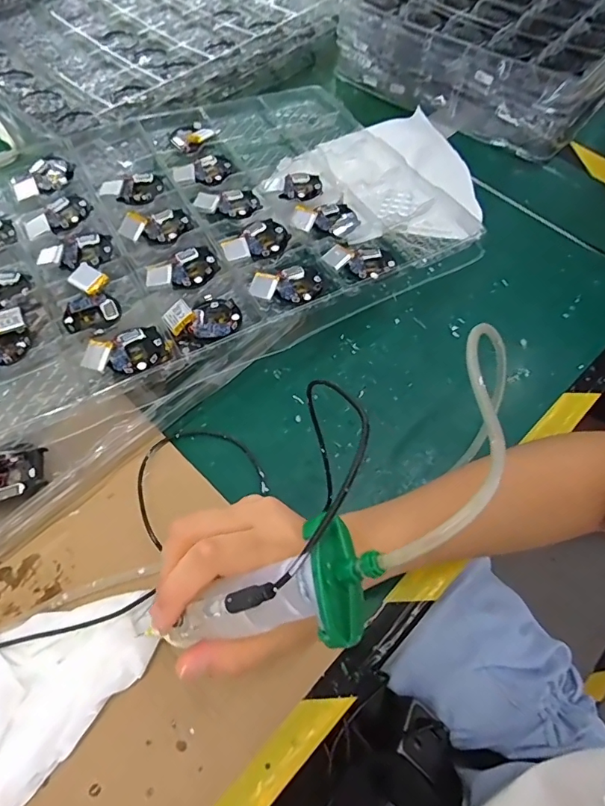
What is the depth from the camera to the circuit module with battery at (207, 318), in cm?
36.3
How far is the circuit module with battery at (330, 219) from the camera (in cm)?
43.2
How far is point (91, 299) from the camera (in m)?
0.366
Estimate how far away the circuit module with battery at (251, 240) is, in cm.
40.4
